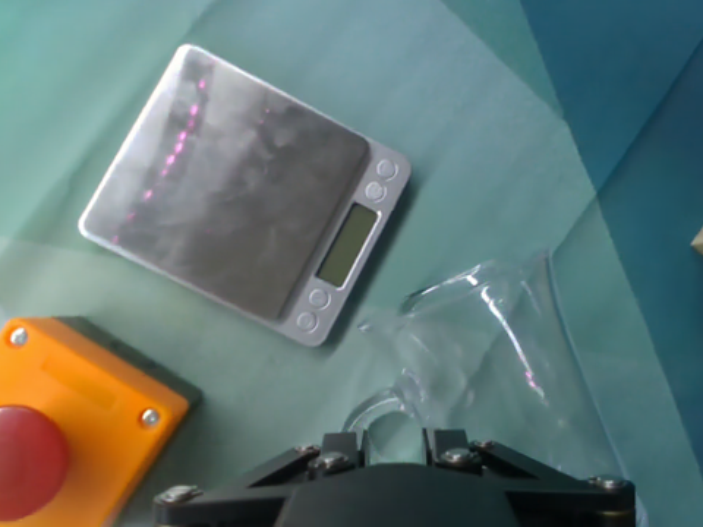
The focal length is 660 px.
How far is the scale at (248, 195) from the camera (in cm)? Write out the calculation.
Physical span ≈ 12.4 cm
Edge pixels: (128, 135), (365, 260)
Span in the image = √((365 - 128)² + (260 - 135)²) = 268 px
Depth = focal length · physical span / span in the image = 660 · 12.4 / 268 = 30.5 cm
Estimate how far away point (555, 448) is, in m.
0.331
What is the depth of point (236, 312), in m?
0.321
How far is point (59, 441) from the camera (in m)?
0.229
